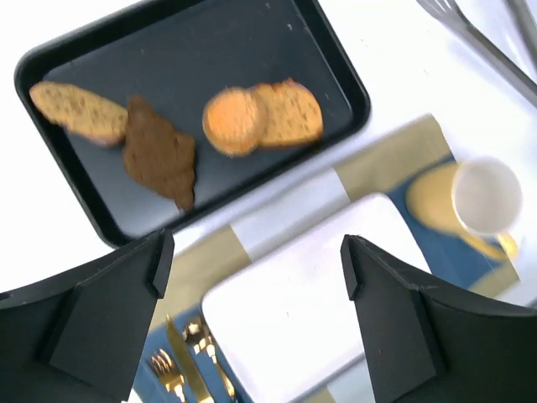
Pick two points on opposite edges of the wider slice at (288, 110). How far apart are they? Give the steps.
Physical size ≈ 7.8 cm
Edges: (286, 80), (292, 145)
Size in the image = √((292 - 286)² + (145 - 80)²) = 65 px
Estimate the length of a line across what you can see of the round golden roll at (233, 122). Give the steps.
Physical size ≈ 6.6 cm
Edges: (202, 122), (267, 122)
Size in the image = 267 - 202 = 65 px
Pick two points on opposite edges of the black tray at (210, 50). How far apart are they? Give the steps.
Physical size ≈ 34.1 cm
Edges: (58, 165), (327, 20)
Size in the image = √((327 - 58)² + (165 - 20)²) = 306 px
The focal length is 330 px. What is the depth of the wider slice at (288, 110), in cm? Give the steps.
Depth = focal length · physical size / size in the image = 330 · 7.8 / 65 = 39.6 cm
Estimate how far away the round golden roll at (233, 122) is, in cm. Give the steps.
Depth = focal length · physical size / size in the image = 330 · 6.6 / 65 = 33.5 cm
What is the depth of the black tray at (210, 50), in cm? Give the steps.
Depth = focal length · physical size / size in the image = 330 · 34.1 / 306 = 36.8 cm
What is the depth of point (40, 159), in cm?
35.5
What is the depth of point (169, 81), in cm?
38.0
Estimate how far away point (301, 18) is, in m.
0.406
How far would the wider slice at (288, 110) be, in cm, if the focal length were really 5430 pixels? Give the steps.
Depth = focal length · physical size / size in the image = 5430 · 7.8 / 65 = 651.6 cm
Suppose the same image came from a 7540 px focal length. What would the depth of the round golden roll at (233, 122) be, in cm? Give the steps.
Depth = focal length · physical size / size in the image = 7540 · 6.6 / 65 = 765.6 cm
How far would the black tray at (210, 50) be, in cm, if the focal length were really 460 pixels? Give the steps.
Depth = focal length · physical size / size in the image = 460 · 34.1 / 306 = 51.3 cm
